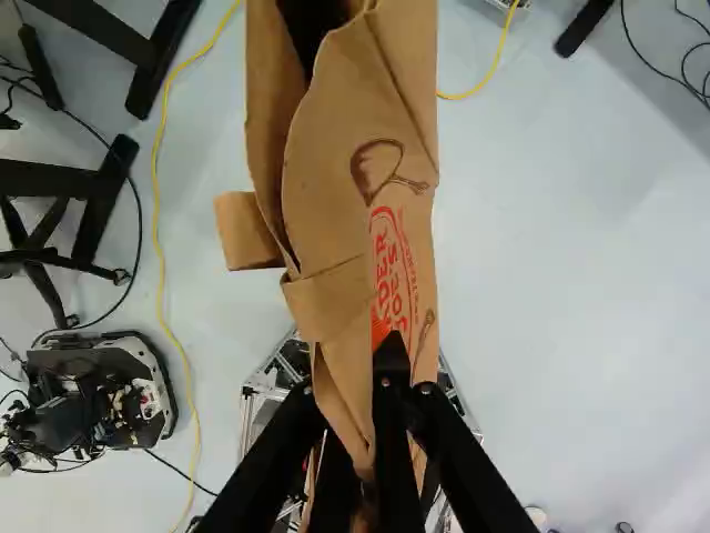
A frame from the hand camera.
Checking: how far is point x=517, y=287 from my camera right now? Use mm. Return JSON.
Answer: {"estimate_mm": 1064}
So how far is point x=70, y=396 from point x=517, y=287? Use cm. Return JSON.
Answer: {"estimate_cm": 187.6}
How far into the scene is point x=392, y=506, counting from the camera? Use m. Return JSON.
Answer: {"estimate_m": 0.081}
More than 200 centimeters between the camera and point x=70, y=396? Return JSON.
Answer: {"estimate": false}
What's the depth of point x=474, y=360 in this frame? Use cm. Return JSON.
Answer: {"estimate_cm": 114.6}
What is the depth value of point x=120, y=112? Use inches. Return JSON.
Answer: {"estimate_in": 38.9}
